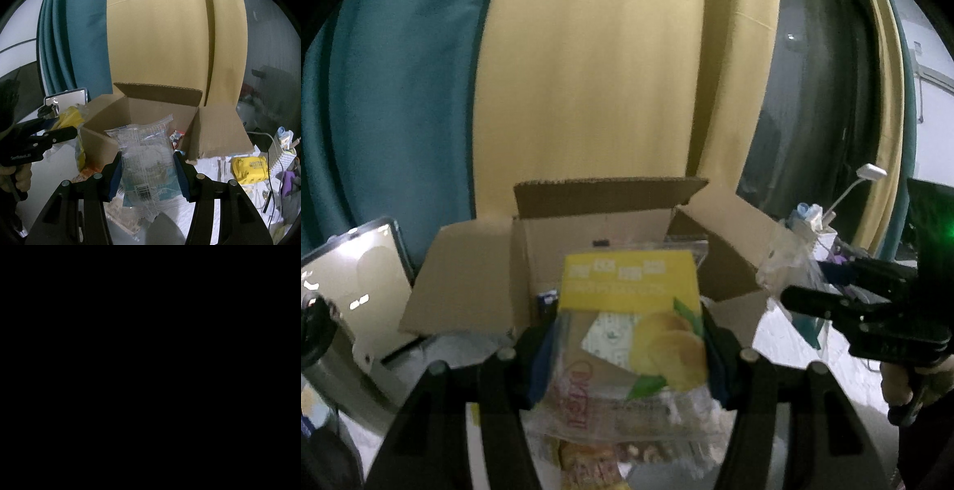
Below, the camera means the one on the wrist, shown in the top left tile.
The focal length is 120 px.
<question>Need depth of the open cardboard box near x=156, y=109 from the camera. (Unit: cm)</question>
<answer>41.4 centimeters</answer>
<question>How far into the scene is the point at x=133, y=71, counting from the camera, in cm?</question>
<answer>35.9 centimeters</answer>
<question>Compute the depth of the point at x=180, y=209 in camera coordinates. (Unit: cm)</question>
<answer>20.1 centimeters</answer>
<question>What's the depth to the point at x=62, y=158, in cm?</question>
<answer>30.6 centimeters</answer>
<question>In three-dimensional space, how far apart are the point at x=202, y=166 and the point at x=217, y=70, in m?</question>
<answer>0.278 meters</answer>
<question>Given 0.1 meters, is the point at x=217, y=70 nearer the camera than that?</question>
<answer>no</answer>
